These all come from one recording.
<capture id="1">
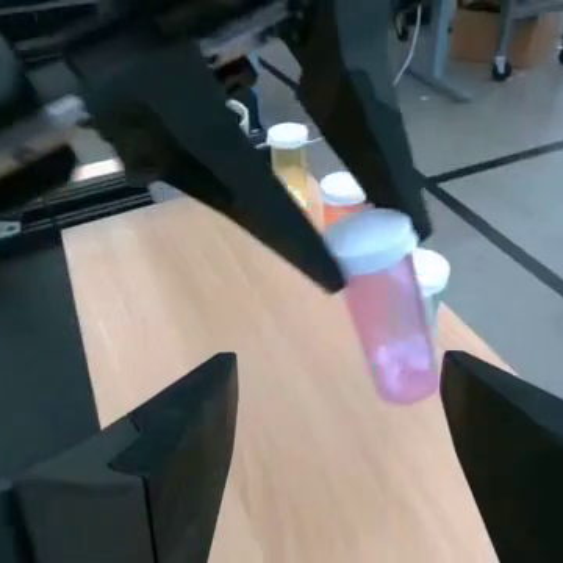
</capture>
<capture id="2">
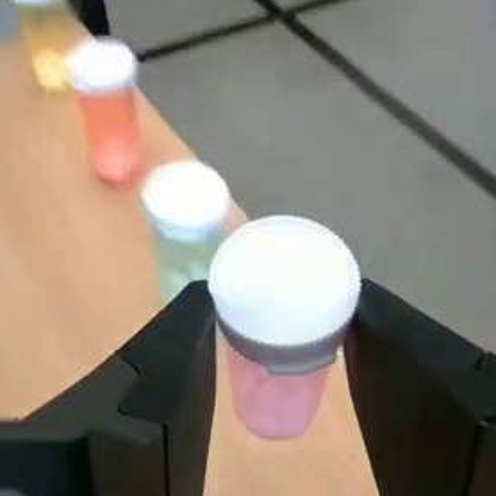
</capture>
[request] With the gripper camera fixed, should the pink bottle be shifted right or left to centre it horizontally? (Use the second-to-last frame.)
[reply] left
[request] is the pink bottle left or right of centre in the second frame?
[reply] left
